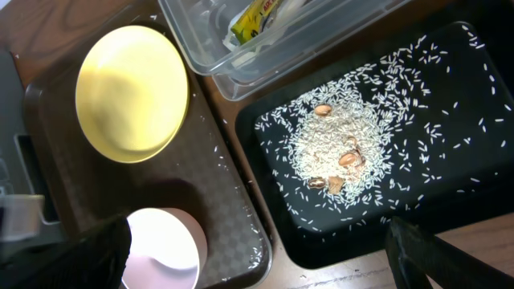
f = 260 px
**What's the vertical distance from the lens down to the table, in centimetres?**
The camera is 30.6 centimeters above the table.

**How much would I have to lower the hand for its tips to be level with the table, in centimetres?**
The tool tip's height over the table is 21.6 centimeters.

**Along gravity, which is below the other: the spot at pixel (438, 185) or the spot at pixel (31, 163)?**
The one that's lower is the spot at pixel (438, 185).

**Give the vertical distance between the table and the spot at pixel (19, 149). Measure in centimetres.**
Measured up from the table, the spot at pixel (19, 149) is at 3.5 centimeters.

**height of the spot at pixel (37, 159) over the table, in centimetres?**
Relative to the table, the height of the spot at pixel (37, 159) is 1.6 centimeters.

